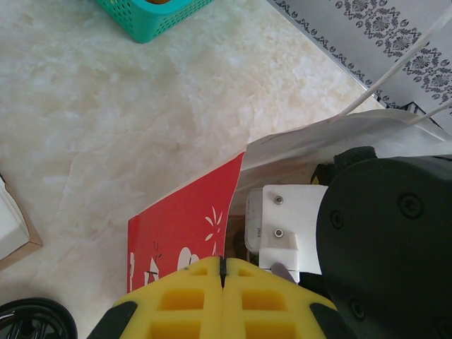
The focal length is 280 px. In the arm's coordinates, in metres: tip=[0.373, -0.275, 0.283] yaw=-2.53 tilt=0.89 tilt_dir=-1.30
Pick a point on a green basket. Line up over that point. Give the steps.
Green basket: at (145, 20)
Spot straight below the gripper: (135, 275)
Gap right in the image ≈ -0.032 m (measured in the arm's xy plane; from this camera angle, the point appears right of the landing spot)
Gap up in the image ≈ 0.306 m
Image right, in the arm's axes = (cos(yaw), sin(yaw)) = (cos(-2.53), sin(-2.53)) = (-0.819, -0.574)
Image up, in the arm's axes = (-sin(yaw), cos(yaw)) = (0.574, -0.819)
Move = gap right * image right + gap up * image up = -0.032 * (-0.819, -0.574) + 0.306 * (0.574, -0.819) = (0.202, -0.232) m
Target = tip + move = (0.373, -0.275) + (0.202, -0.232) = (0.575, -0.507) m
Distance to move = sqrt(0.202^2 + (-0.232)^2) = 0.308 m
Lined up to begin with (within 0.02 m)? 0.308 >= 0.02, so no
